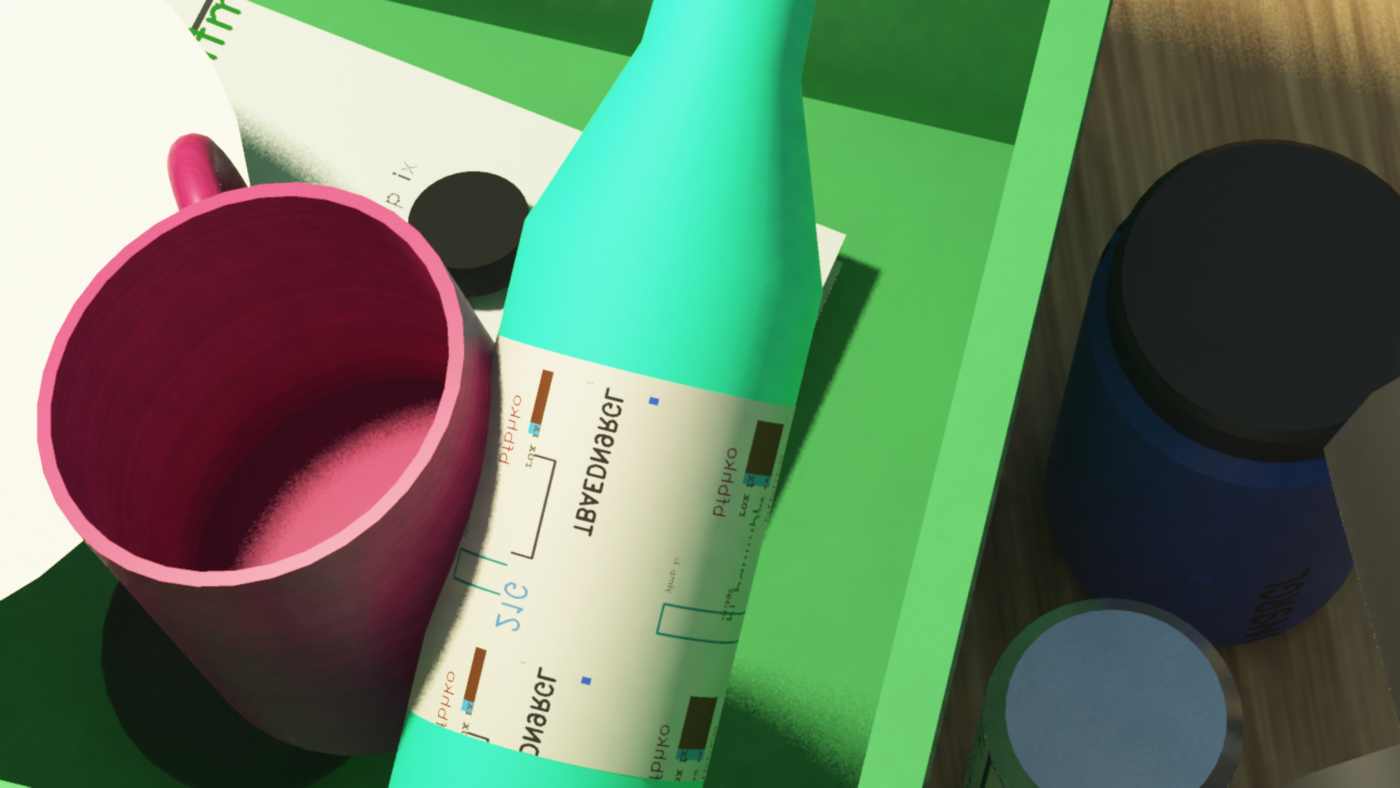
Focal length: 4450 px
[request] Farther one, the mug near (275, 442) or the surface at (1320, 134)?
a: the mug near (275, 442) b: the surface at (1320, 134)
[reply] b
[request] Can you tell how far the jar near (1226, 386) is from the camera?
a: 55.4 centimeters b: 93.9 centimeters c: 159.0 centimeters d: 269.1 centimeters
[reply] b
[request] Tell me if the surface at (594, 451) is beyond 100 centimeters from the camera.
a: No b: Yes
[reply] a
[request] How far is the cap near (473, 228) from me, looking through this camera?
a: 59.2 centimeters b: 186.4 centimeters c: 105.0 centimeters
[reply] c
